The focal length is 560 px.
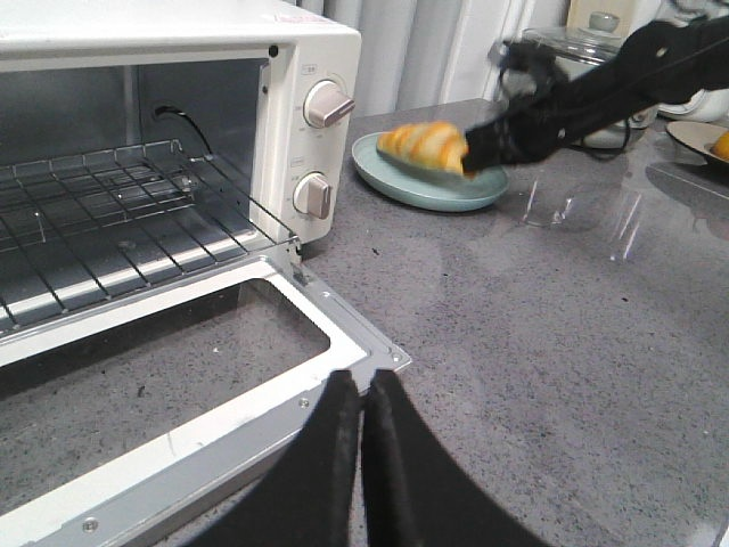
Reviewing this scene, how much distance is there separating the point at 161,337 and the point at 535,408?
27.1 cm

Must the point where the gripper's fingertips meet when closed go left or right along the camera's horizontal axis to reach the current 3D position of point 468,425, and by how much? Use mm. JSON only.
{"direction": "right", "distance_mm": 70}

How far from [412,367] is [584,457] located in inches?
5.04

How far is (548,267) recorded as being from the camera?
1.870 feet

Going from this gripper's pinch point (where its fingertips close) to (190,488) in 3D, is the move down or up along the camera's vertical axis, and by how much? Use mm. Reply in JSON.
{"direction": "down", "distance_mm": 84}

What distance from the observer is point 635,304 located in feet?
1.750

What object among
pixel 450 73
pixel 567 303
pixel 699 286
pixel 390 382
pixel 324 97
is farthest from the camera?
pixel 450 73

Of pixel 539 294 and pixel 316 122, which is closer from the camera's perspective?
pixel 316 122

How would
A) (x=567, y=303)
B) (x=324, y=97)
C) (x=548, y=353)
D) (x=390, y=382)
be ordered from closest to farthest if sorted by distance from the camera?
1. (x=390, y=382)
2. (x=324, y=97)
3. (x=548, y=353)
4. (x=567, y=303)

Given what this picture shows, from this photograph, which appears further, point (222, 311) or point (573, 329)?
point (573, 329)

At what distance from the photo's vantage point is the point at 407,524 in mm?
64

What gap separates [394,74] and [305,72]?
532mm

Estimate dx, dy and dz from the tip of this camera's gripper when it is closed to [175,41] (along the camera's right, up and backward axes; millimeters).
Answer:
(-104, 149, -197)

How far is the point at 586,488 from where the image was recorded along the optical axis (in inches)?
13.82

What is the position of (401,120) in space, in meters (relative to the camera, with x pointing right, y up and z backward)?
(0.057, 0.205, -0.882)

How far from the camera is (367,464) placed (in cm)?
9.6

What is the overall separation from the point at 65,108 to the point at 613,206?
614mm

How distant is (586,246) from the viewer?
2.025 feet

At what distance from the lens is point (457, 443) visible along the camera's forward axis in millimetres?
366

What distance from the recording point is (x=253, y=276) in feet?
1.417

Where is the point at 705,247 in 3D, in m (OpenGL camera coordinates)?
(0.392, 0.004, -0.652)

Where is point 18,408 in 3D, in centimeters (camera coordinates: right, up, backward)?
(-20.5, -9.3, -33.5)

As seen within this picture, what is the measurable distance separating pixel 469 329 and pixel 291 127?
0.714 feet

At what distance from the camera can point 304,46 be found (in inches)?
14.86

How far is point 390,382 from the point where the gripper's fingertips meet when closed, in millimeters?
16

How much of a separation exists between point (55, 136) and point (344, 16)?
1.387 feet

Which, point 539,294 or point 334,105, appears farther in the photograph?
point 539,294
